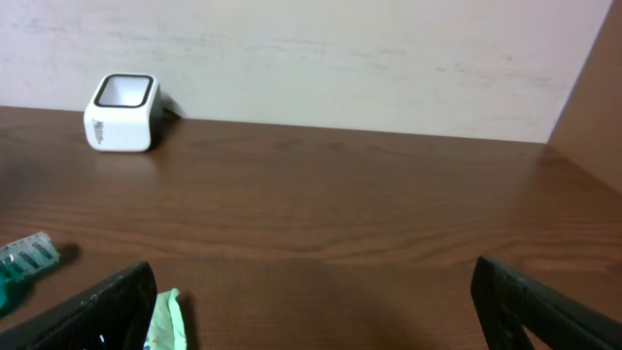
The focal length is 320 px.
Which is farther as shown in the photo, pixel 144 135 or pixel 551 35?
pixel 551 35

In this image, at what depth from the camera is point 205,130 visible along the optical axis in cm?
58.3

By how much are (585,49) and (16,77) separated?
1.043 m

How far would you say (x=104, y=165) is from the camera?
452mm

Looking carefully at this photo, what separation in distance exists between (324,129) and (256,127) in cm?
13.5

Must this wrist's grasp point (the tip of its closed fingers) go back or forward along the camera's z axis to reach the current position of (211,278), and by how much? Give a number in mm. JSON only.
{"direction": "forward", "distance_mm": 205}

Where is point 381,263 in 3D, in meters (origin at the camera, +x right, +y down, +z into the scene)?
(0.078, 0.096, 0.336)

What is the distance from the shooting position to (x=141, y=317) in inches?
3.35

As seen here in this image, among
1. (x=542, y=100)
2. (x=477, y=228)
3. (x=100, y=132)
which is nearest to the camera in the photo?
(x=477, y=228)

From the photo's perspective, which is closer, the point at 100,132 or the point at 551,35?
the point at 100,132

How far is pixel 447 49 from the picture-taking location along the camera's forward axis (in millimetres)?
574

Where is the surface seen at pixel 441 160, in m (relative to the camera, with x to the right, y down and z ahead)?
(0.240, -0.023, 0.565)

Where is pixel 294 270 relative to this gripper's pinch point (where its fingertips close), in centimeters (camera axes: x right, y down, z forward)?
(-1.3, 6.3, 22.2)

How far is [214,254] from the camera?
1.072 feet

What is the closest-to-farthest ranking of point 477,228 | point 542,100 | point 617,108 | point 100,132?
point 477,228 < point 100,132 < point 617,108 < point 542,100

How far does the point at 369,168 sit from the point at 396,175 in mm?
43

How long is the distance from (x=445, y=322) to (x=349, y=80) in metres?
0.441

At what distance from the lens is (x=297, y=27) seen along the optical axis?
0.541 metres

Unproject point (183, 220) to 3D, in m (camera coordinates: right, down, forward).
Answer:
(-0.146, 0.054, 0.367)

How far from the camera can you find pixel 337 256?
0.340 metres

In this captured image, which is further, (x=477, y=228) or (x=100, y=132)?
(x=100, y=132)

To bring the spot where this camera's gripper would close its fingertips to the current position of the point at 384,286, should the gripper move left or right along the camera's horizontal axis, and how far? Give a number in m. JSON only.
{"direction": "right", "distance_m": 0.075}

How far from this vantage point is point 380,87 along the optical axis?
603 mm

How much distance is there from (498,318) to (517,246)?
1.196 feet

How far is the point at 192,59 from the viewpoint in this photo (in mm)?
558

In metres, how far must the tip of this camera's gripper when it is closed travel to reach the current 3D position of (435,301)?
0.254

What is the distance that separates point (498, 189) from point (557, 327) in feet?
1.648
